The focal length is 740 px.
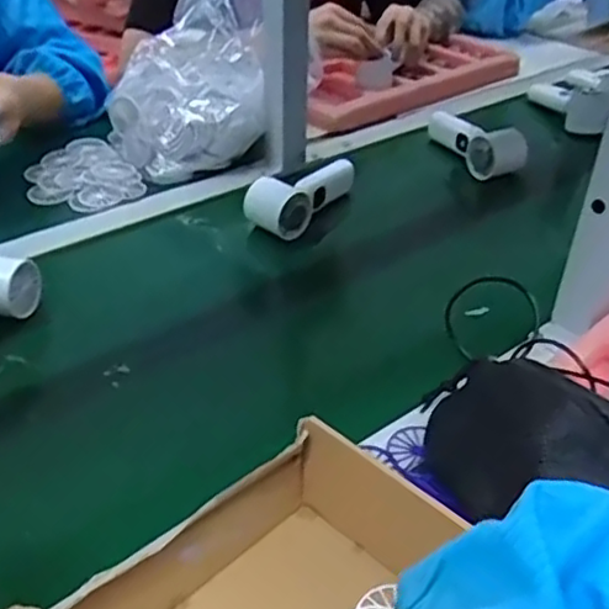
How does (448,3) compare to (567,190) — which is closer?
(567,190)

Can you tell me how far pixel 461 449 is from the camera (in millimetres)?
514

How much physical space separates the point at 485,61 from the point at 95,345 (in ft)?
2.56

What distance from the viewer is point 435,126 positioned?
104.3 centimetres

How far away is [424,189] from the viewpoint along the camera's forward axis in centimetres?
102.6

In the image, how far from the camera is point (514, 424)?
489 millimetres

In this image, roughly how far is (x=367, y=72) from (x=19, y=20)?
0.50 meters

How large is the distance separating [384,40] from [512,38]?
496 millimetres

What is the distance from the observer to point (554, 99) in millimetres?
1126

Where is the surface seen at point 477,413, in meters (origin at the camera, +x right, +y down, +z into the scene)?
(0.123, 0.078, 0.523)

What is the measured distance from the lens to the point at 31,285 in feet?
2.27

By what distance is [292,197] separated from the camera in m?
0.79

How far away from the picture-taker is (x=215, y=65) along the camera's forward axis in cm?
96.8

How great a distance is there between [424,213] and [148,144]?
0.38 metres

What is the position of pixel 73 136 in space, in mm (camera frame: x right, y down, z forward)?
(-307, -222, 1005)

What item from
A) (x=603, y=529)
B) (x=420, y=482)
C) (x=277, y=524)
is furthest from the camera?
(x=420, y=482)

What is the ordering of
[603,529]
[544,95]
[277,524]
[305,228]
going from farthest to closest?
[544,95] → [305,228] → [277,524] → [603,529]

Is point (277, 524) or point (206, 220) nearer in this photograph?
point (277, 524)

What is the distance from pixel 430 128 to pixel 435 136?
0.060 ft

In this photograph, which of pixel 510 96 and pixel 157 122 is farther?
pixel 510 96

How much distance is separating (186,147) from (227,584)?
23.31 inches

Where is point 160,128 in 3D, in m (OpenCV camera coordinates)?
(-0.173, -0.210, 0.914)

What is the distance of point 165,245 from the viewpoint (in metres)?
0.91
